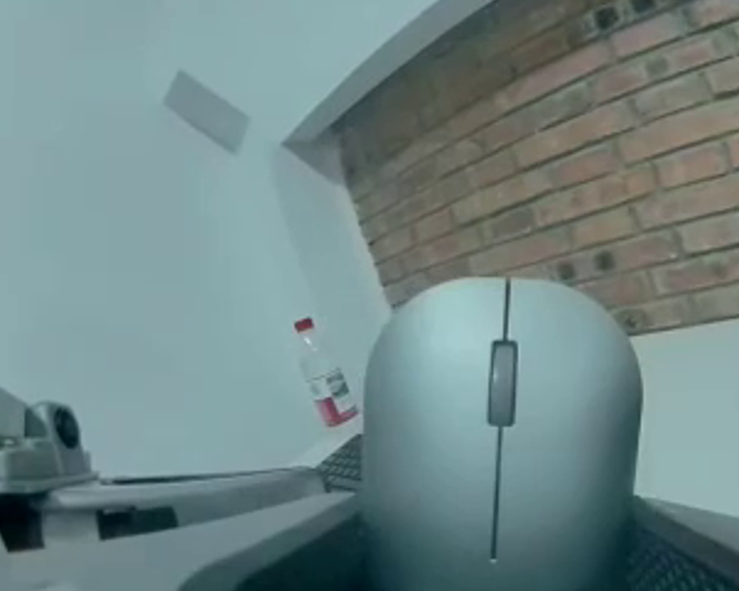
| grey mouse position in the image | <499, 442> |
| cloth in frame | no |
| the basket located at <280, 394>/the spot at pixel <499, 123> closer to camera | not in this picture |
